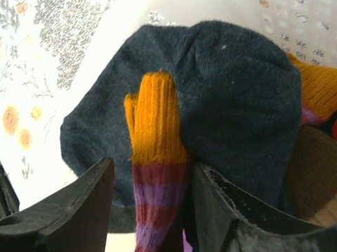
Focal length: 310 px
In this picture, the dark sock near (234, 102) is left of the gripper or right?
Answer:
right
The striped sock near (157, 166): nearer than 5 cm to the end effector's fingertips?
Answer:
yes
